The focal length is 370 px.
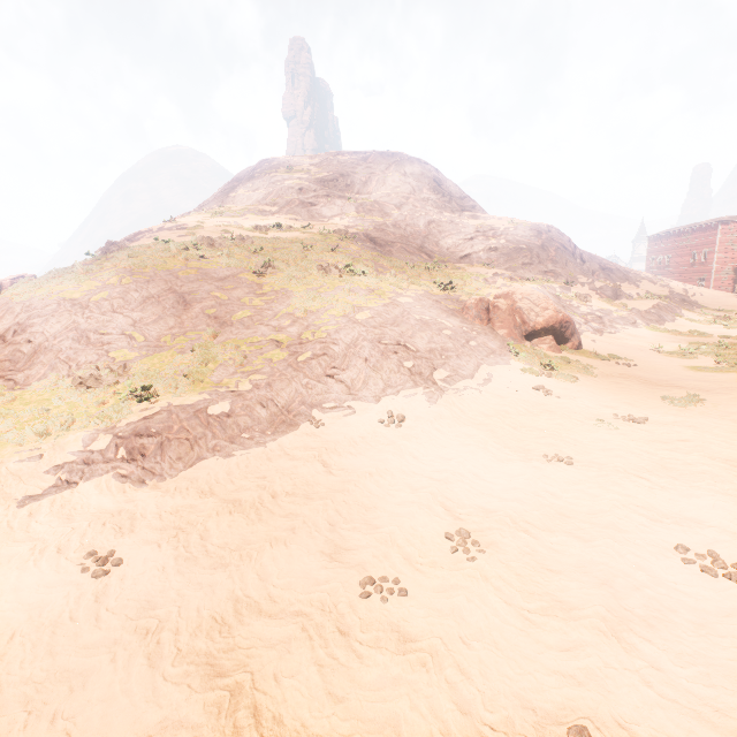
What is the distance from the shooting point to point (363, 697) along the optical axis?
345 cm

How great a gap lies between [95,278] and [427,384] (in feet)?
39.6

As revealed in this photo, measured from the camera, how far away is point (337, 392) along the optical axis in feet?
35.2

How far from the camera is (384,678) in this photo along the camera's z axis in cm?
363

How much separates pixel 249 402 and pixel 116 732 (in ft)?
22.1

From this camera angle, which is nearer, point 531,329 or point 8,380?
point 8,380

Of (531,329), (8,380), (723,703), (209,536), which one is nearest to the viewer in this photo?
(723,703)

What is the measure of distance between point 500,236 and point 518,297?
73.6 feet

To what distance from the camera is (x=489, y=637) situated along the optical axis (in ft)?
13.1

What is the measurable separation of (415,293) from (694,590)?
1394 cm

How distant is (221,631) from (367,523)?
2.55 m

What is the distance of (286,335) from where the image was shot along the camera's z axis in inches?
472

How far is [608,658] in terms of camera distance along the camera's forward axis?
3.72m

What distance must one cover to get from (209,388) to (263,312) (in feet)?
14.2

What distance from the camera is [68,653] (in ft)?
13.0

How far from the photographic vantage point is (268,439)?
891cm

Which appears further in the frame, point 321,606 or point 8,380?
point 8,380

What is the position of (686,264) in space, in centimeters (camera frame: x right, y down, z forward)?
(5084, -1664, 5884)

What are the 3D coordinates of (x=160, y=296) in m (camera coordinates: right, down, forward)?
(-7.11, -2.46, 12.61)

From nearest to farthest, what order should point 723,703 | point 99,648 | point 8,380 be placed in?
point 723,703
point 99,648
point 8,380

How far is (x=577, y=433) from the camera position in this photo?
30.2 feet

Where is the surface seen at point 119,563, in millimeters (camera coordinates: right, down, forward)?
(-3510, 2748, 5188)

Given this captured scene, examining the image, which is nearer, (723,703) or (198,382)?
(723,703)
